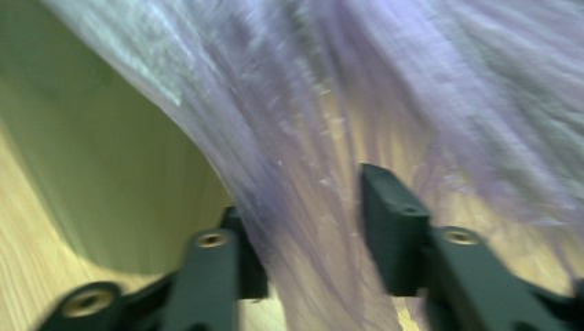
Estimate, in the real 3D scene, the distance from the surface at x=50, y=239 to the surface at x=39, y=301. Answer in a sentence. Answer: Between the surface at x=50, y=239 and the surface at x=39, y=301, the distance is 2 inches.
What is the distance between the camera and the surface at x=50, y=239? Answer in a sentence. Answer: Measured from the camera, the surface at x=50, y=239 is 8 inches away.
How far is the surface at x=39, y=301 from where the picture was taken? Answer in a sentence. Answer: The image puts the surface at x=39, y=301 at a depth of 7 inches.
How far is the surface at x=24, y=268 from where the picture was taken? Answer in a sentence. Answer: Seen from the camera, the surface at x=24, y=268 lies at a depth of 7 inches.
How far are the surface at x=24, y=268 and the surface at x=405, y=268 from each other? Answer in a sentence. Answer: Going straight from the surface at x=24, y=268 to the surface at x=405, y=268 covers 9 inches.
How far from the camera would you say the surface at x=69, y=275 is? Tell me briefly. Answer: The surface at x=69, y=275 sits 8 inches from the camera.
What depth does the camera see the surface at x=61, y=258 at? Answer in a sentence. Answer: Looking through the camera, the surface at x=61, y=258 is about 8 inches away.
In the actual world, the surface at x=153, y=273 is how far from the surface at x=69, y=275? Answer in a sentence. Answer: In the real scene, the surface at x=153, y=273 and the surface at x=69, y=275 are separated by 2 inches, point to point.
